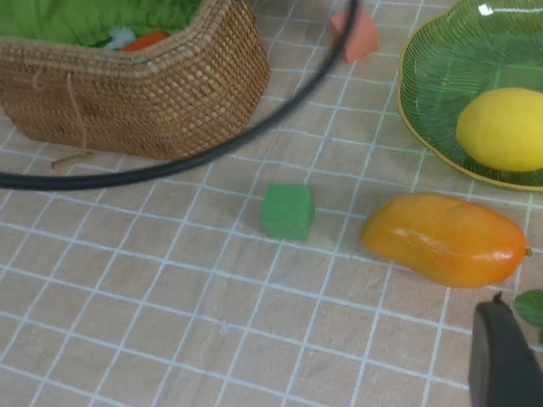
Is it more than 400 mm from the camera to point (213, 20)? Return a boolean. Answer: True
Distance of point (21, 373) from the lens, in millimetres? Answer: 498 mm
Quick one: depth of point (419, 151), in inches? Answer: 20.7 in
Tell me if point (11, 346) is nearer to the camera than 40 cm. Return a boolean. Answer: False
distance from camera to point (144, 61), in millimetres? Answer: 488 mm
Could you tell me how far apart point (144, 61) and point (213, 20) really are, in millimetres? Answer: 69 mm
